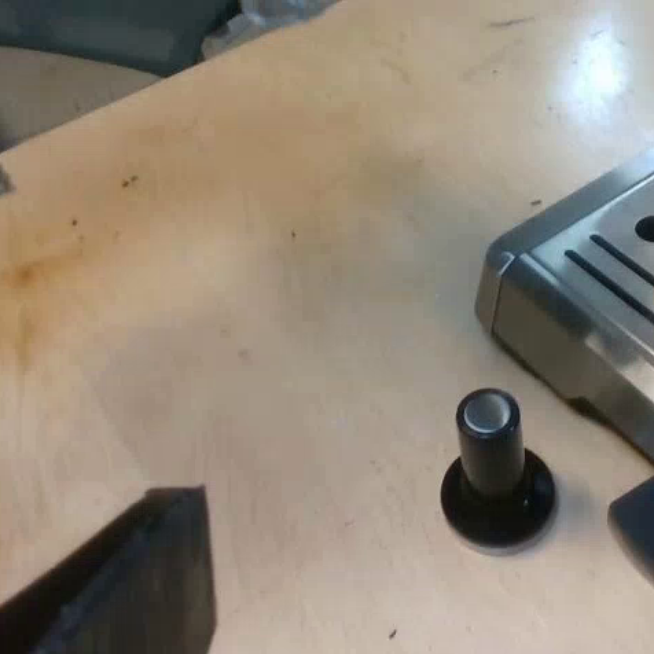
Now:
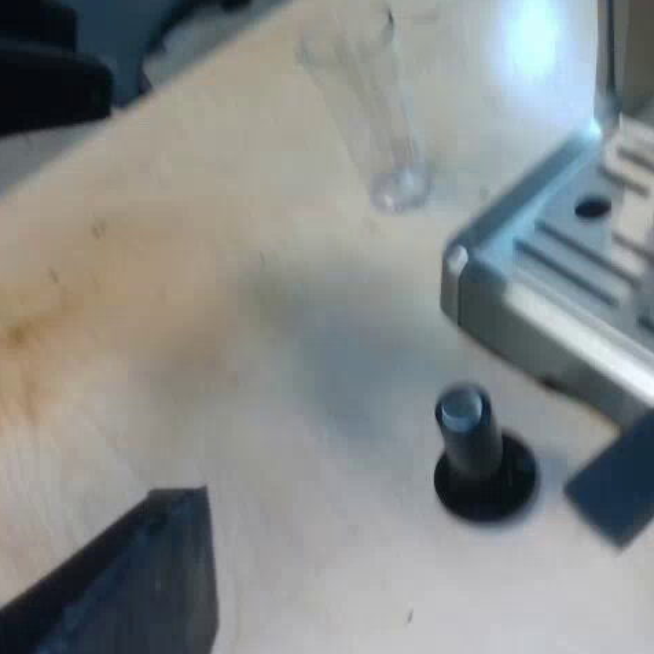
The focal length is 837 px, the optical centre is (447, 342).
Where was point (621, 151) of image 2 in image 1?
out of view
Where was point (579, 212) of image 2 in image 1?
[639, 232]
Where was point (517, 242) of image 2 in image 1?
[568, 254]
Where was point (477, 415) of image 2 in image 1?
[503, 424]
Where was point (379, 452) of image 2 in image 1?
[386, 454]
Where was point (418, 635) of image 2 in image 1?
out of view
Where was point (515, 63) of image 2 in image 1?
[585, 82]
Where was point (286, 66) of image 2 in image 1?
[348, 51]
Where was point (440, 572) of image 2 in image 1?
[433, 593]
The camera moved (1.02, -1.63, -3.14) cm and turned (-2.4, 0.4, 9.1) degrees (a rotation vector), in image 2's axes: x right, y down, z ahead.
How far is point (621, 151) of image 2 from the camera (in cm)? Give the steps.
Match in image 1: out of view, so can't triangulate
Depth by eye ≈ 44.5 cm
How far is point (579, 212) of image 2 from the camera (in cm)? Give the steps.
Match in image 1: (639, 232)
Lens distortion: small
With the camera's turn undone = (639, 232) rotated by (2.4, -0.4, -9.1) degrees = (612, 168)
Parallax in y = 168 - 212 = -44 px
Pixels from centre = 168 - 342 = -174 px
Depth = (focal length * move down - pixels from centre * move ahead) / parallax = (837 * (-1.63) - (-174) * (-3.14)) / (-44) = (-1364.31 - 546.36) / (-44) = -1910.67 / (-44) = 43.4 cm
